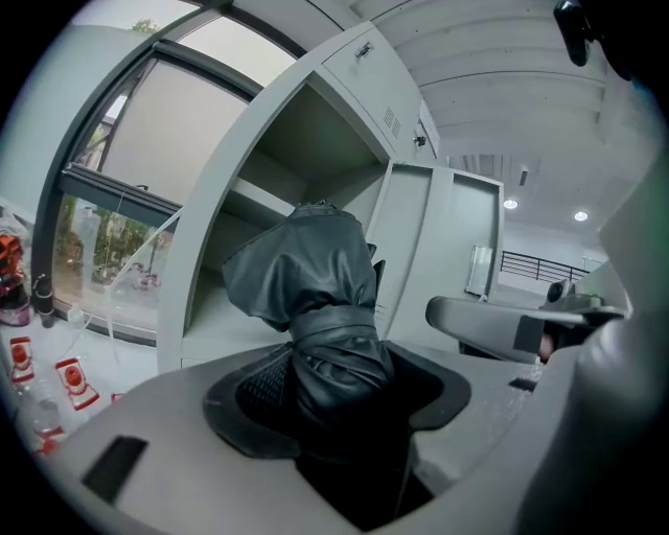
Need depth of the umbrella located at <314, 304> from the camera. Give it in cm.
The camera is 9.9 centimetres from the umbrella located at <314, 304>.
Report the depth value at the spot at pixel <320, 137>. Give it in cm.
I'd estimate 32.8 centimetres.
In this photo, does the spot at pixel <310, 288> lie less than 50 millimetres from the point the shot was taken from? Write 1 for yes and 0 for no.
0
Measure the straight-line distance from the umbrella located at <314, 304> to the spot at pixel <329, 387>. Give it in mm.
Somewhere around 53 millimetres.
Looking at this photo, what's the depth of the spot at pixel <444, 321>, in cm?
Somewhere near 9.0 centimetres.
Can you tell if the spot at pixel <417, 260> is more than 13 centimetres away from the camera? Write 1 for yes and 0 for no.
1
